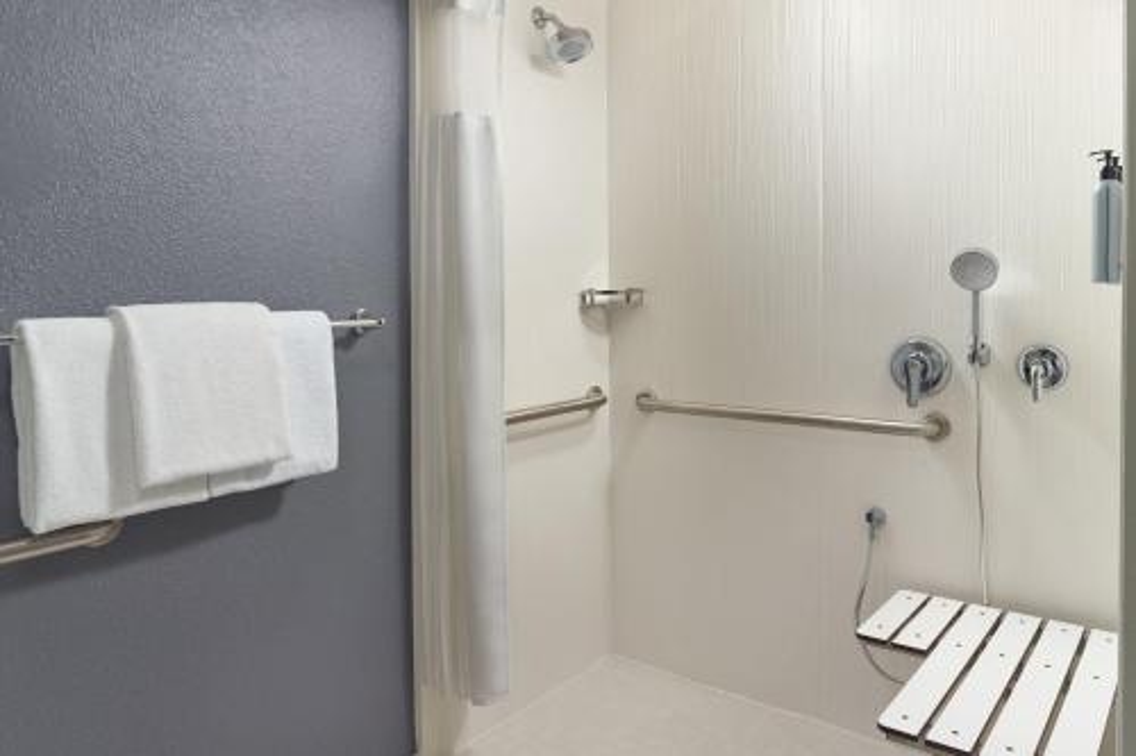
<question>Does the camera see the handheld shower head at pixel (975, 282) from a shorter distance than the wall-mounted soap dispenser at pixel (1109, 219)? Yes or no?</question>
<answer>no</answer>
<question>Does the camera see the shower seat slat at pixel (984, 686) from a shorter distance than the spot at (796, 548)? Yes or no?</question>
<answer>yes</answer>
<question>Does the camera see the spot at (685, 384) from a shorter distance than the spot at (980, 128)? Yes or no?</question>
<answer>no</answer>
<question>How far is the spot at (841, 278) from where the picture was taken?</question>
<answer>8.0 ft</answer>
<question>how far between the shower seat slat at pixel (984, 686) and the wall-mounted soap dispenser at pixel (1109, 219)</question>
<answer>3.0 ft</answer>
